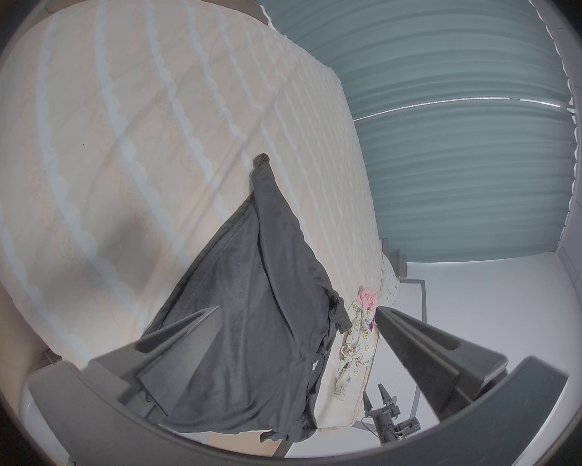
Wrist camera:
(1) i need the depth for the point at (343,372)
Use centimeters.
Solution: 53 cm
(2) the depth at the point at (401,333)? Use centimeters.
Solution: 6 cm
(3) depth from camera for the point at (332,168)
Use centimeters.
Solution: 54 cm
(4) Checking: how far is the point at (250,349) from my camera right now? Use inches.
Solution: 9 in
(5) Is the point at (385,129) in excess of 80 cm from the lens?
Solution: yes
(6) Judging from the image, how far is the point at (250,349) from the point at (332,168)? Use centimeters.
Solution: 54 cm
